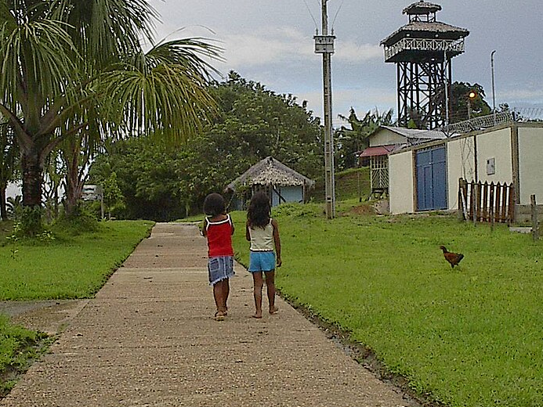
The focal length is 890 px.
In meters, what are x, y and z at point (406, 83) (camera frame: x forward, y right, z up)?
(62.52, 9.44, 8.43)

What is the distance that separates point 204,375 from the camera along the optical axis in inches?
275

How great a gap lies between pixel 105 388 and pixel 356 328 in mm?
2944

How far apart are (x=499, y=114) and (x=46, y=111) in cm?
1313

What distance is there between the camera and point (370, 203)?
39832mm

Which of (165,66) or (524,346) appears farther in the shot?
(165,66)

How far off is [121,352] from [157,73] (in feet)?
43.7

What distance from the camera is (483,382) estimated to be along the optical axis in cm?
610

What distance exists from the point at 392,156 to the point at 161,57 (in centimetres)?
1565

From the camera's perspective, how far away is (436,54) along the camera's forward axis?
2381 inches

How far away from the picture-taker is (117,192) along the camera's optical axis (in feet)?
166

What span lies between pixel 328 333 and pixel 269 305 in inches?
56.1

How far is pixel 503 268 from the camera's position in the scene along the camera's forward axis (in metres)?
13.4

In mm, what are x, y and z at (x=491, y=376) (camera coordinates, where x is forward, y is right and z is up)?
(6223, 1516, -1194)

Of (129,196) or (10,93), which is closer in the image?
(10,93)

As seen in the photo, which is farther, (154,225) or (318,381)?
(154,225)

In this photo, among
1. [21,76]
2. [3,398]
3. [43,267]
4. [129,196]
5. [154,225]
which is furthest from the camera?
[129,196]

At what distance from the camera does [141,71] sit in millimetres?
20785

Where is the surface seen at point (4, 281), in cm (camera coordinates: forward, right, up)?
(1254, -377, -110)

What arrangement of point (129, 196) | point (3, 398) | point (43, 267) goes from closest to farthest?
point (3, 398) → point (43, 267) → point (129, 196)

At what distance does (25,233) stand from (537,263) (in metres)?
12.0

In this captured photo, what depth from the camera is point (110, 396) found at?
6.33m

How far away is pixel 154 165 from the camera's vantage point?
51.1 m
